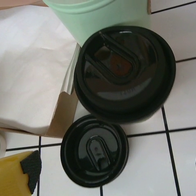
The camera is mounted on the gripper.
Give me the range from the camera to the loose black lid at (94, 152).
0.217 m or so.

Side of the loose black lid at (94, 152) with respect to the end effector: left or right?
My answer: left.

